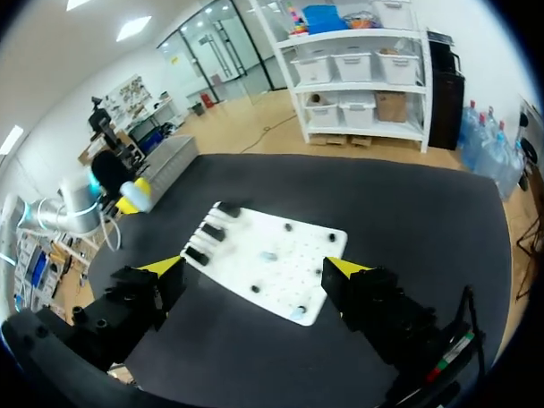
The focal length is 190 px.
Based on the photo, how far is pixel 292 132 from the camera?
6.547 ft

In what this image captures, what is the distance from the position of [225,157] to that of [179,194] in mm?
188

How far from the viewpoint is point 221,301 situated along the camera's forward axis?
11.21 inches

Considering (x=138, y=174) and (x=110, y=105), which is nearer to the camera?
(x=138, y=174)

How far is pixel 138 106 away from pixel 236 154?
4.21 m

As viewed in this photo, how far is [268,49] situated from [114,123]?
341.8 centimetres

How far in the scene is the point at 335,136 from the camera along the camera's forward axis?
1.64 metres

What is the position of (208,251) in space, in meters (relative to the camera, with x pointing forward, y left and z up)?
(0.355, 0.126, -0.097)

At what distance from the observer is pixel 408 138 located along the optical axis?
3.921 ft

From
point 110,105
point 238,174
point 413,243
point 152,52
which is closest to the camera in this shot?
point 413,243

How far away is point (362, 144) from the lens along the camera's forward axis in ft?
4.82

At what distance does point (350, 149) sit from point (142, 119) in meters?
3.91

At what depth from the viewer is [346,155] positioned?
4.919 ft

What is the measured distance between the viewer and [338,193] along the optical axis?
34.8 centimetres

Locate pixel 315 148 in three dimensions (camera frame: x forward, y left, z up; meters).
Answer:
(1.684, -0.408, 0.508)

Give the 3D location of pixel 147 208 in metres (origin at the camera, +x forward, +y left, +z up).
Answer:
(0.227, 0.176, -0.008)

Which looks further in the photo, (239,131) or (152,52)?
(152,52)

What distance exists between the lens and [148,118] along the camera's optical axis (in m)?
3.06

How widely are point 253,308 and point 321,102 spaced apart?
1.55m

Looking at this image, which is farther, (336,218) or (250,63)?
(250,63)

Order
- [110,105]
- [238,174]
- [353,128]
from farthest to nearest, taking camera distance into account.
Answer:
[110,105], [353,128], [238,174]

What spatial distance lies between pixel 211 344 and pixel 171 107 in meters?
4.89

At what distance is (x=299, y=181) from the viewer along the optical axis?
405 mm
